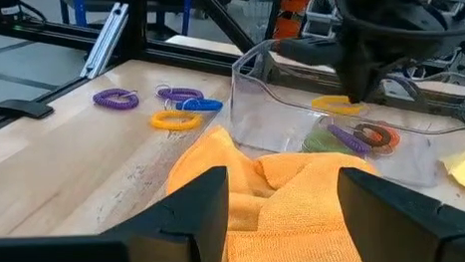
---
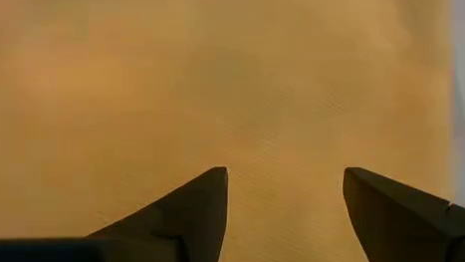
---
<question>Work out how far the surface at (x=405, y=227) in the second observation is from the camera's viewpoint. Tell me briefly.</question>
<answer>Depth: 2.6 in.</answer>
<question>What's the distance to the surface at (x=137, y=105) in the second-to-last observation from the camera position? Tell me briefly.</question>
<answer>Roughly 17.2 in from the viewpoint.</answer>
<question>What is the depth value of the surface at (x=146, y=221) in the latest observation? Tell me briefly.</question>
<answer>2.6 in from the camera.</answer>
